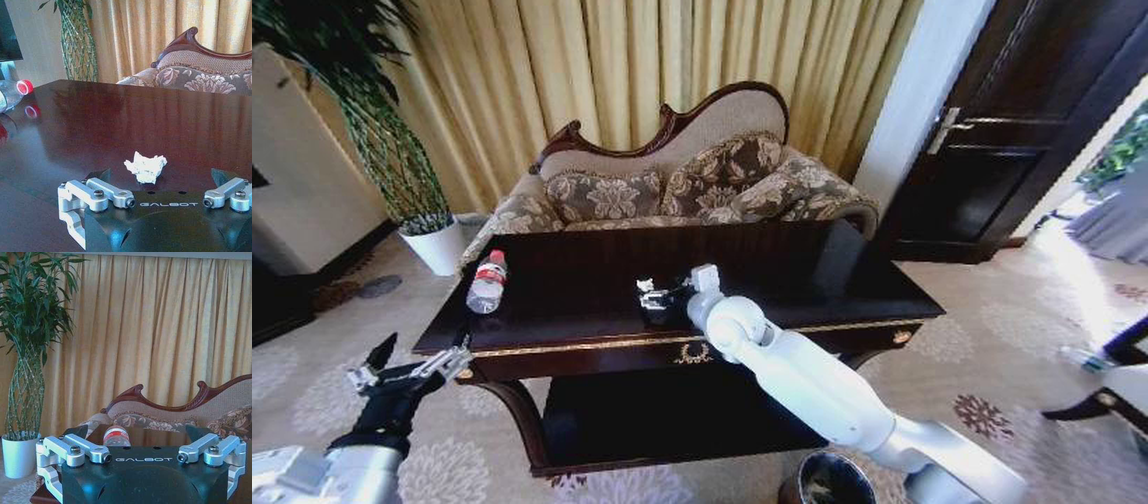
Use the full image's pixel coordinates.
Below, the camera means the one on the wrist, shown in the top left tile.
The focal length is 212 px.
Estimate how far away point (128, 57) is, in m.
2.447
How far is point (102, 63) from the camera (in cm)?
266.0
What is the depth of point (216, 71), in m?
1.417
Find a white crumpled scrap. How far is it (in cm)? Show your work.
Position in the image: (145, 166)
Edge pixels: (142, 183), (146, 157)
Apparent span = √((146 − 142)² + (183 − 157)²) = 26 px
Actual span ≈ 2.7 cm
Distance from the camera = focal length × actual span ÷ apparent span = 212 × 2.7 ÷ 26 = 22.0 cm
